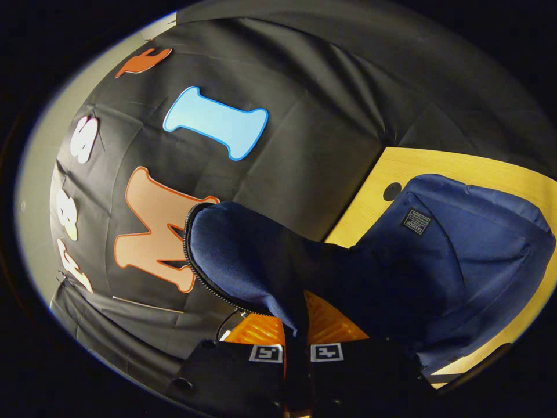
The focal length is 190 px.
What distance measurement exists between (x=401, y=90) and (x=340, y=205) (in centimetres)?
60.3

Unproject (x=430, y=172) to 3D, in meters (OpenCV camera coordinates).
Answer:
(0.373, -0.108, 0.339)

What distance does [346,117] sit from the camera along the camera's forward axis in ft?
1.738

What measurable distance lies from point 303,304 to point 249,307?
0.111 feet

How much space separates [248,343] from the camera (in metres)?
0.068

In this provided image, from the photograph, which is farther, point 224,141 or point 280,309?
point 224,141

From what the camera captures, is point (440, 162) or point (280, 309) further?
point (440, 162)

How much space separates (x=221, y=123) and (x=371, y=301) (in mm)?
584

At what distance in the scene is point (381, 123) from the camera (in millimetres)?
555

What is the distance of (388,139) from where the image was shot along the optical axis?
23.21 inches

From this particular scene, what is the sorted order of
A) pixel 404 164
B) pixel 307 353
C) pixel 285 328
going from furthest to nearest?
pixel 404 164 → pixel 285 328 → pixel 307 353

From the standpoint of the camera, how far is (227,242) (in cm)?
10.4

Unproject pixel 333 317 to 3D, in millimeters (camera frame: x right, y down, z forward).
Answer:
(31, 73, 88)

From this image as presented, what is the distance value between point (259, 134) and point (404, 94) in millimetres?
607

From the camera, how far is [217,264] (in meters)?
0.098

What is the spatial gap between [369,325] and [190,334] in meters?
0.962

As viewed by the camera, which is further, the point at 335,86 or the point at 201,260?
the point at 335,86

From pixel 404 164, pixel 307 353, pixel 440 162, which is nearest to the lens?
pixel 307 353

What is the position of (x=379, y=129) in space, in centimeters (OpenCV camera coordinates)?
(37.4, -34.7, 56.7)

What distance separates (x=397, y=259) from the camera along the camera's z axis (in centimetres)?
21.4

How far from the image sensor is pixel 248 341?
0.070 m

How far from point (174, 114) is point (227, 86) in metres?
0.191

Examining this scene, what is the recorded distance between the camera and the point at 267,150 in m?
0.515
